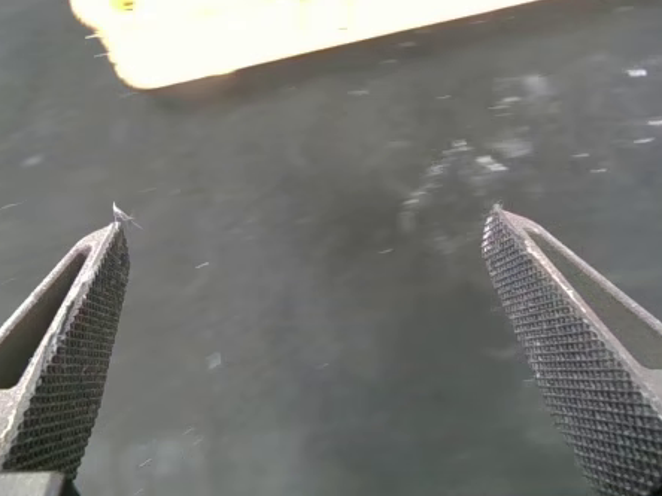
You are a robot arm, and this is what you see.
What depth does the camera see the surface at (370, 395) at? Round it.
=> around 11 in
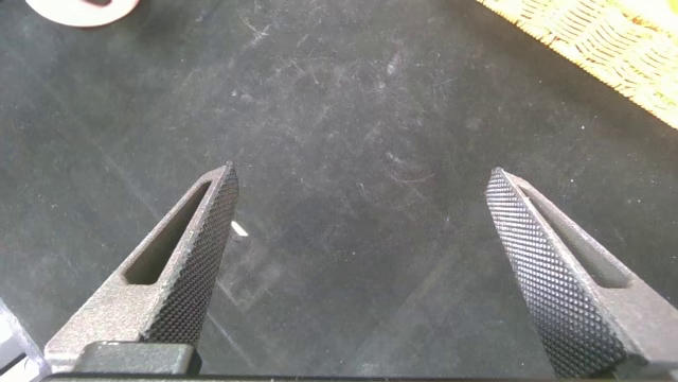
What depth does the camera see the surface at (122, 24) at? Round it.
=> around 13 in
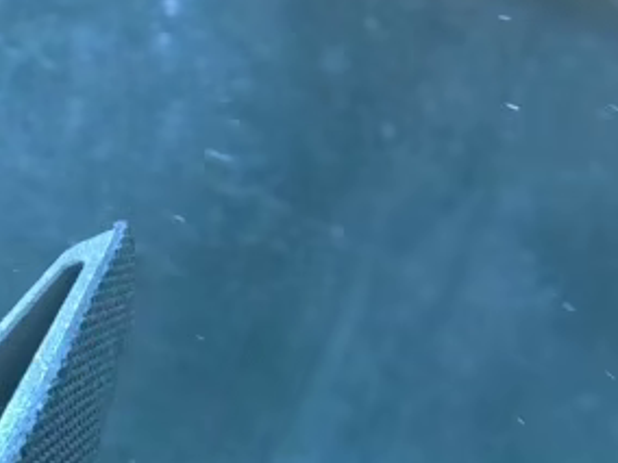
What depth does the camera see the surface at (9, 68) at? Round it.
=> around 13 in
